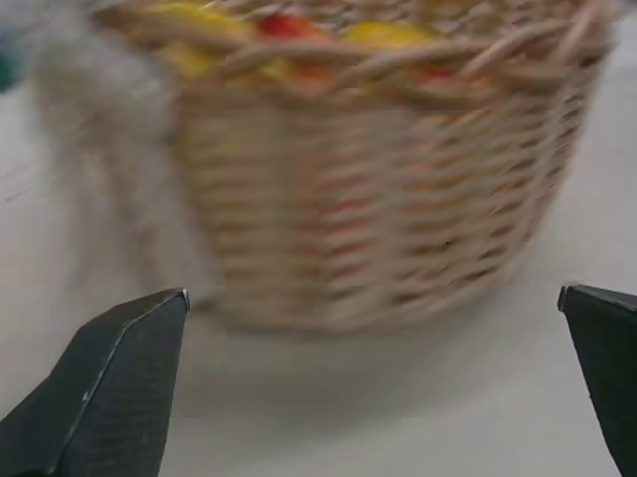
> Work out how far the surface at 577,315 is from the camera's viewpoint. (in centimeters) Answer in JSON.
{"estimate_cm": 9.7}
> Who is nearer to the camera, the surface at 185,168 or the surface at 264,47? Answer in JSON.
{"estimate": "surface at 264,47"}
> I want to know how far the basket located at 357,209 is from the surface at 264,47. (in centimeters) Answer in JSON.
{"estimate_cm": 4.8}
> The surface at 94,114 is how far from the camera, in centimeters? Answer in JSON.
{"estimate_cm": 15.2}
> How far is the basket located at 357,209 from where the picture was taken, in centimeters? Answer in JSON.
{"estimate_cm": 15.0}
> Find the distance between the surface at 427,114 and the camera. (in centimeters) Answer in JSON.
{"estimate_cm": 13.7}
